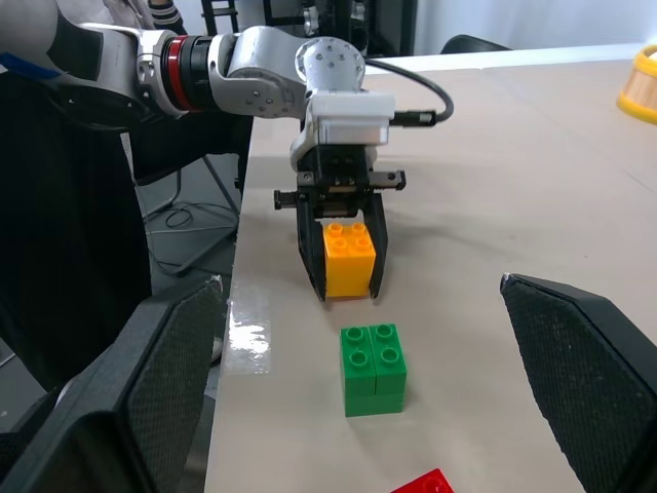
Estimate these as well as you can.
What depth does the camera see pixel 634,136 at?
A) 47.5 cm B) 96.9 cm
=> A) 47.5 cm
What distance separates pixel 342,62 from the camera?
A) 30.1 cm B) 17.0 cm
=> A) 30.1 cm
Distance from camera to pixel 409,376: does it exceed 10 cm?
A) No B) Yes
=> B) Yes
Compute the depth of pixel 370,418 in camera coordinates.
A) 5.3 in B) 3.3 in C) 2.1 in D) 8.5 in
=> D) 8.5 in
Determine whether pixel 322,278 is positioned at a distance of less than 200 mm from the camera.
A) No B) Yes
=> A) No
